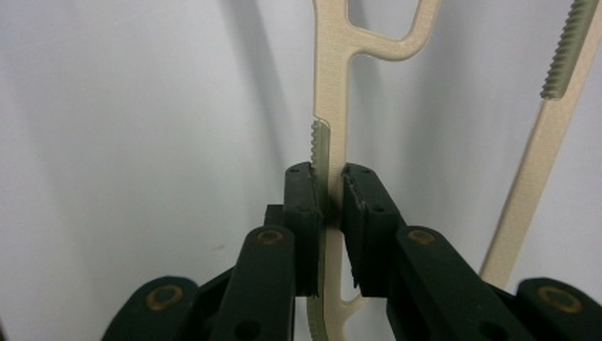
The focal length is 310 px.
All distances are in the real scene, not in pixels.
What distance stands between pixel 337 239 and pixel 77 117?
14.0cm

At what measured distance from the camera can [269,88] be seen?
14.9cm

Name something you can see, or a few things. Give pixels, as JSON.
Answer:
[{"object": "cream plastic hanger", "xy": [331, 85]}]

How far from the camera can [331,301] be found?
0.322ft

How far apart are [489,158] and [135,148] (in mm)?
175

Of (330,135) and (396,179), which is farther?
(396,179)

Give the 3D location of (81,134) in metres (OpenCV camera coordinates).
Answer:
(-0.107, -0.018, 0.150)

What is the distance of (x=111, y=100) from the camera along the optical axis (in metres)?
0.149

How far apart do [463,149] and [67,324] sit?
0.220 m

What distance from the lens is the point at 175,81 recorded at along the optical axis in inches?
5.84

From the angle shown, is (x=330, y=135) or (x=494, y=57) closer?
(x=330, y=135)

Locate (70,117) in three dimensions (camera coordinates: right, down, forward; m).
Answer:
(-0.112, -0.026, 0.150)

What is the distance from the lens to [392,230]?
75 mm

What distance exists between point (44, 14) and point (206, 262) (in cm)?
14.1

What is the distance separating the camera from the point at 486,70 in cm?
14.8

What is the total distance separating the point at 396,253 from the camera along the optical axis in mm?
70

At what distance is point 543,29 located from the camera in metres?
0.147
